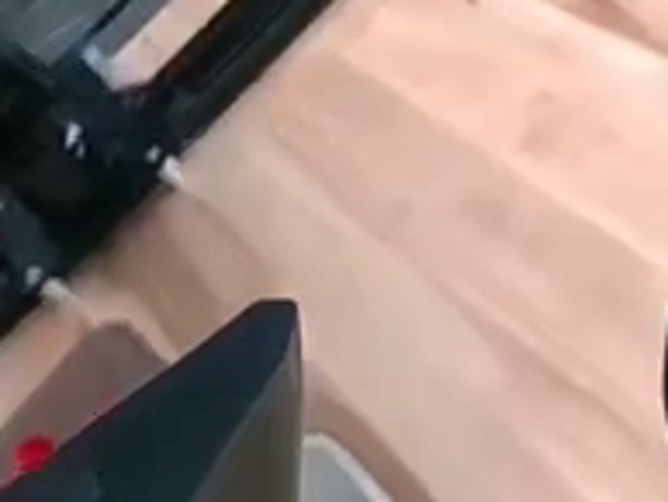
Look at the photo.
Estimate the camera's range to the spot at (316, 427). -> 21.0 inches
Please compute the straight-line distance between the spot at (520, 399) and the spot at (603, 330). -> 1.8 inches
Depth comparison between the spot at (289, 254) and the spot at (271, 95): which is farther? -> the spot at (271, 95)
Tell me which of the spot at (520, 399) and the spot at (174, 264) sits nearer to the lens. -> the spot at (520, 399)
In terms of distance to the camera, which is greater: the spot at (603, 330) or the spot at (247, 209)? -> the spot at (247, 209)
